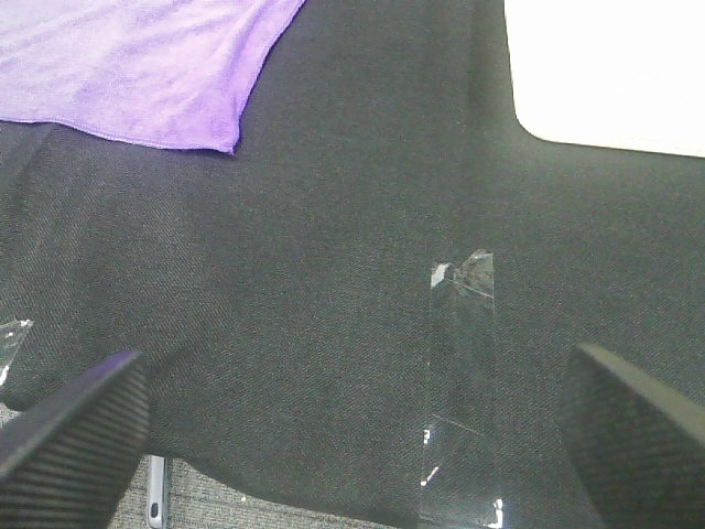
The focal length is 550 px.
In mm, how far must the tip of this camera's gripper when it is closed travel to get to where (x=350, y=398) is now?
238

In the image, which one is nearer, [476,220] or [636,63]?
[476,220]

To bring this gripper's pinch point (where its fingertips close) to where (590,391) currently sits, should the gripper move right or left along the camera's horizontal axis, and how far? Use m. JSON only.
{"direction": "right", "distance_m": 0.046}

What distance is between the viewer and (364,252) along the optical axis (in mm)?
410

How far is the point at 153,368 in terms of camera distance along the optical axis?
1.156 feet

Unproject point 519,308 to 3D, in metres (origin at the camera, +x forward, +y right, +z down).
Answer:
(0.390, 0.118, 0.044)

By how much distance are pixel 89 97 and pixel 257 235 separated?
8.17 inches

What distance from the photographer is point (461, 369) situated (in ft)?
1.191

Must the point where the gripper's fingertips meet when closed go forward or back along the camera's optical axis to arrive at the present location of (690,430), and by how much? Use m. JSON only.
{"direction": "back", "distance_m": 0.038}

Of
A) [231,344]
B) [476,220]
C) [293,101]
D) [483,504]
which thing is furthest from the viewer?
[293,101]

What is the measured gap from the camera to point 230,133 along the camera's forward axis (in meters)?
0.467

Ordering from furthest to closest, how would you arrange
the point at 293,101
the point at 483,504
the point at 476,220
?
the point at 293,101 > the point at 476,220 > the point at 483,504

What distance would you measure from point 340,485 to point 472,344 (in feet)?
0.408

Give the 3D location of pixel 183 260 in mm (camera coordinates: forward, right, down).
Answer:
(397, -122, 11)

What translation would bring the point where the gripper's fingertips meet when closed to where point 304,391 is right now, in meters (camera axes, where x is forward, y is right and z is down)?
(0.229, -0.031, 0.061)

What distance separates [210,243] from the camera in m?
0.407

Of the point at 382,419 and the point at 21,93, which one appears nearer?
the point at 382,419

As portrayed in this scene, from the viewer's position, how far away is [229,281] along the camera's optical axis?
390 mm

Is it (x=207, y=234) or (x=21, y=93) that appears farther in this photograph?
(x=21, y=93)

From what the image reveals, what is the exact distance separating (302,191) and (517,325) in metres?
0.191

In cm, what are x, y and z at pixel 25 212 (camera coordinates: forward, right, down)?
(41.2, -24.2, -2.5)

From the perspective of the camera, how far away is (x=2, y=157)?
440 millimetres

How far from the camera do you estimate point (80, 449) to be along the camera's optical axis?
92mm

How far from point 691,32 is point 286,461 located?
22.79 inches

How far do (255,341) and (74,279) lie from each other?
0.442 feet

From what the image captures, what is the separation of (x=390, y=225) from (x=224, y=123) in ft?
0.564

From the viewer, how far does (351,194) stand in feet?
1.443
